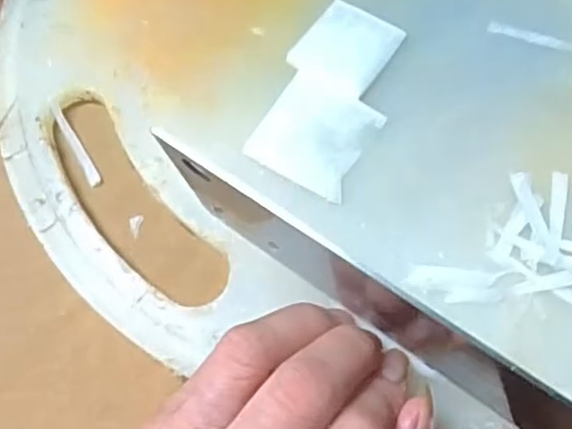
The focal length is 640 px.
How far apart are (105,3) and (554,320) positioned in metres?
0.23

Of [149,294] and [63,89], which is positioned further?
[63,89]

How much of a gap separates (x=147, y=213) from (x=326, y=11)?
117 millimetres

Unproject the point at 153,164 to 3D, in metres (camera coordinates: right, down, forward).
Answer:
(-0.053, -0.020, 0.253)

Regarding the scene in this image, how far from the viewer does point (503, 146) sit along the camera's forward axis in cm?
25.0

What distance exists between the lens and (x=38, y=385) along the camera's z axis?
0.23m

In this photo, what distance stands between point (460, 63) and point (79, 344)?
0.621 ft

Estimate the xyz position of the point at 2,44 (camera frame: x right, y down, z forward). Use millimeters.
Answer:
(-124, -74, 278)

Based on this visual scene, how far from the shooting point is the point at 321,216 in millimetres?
241

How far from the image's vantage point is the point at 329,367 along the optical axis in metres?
0.18

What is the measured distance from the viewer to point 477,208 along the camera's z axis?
240 mm

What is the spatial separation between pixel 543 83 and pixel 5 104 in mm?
224

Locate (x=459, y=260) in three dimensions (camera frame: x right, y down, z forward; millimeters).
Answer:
(64, 17, 232)

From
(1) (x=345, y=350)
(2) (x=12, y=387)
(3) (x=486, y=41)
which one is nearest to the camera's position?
(1) (x=345, y=350)

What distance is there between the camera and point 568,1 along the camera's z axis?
273 millimetres

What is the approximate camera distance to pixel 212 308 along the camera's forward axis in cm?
23.1

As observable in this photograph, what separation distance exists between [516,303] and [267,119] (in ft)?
0.39

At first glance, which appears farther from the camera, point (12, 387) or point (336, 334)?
point (12, 387)

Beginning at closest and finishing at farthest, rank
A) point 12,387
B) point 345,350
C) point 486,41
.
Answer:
1. point 345,350
2. point 12,387
3. point 486,41

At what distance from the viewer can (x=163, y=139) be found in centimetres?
25.7

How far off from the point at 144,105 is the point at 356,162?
9.2 centimetres

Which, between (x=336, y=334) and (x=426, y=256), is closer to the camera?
(x=336, y=334)

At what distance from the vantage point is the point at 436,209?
24.1cm
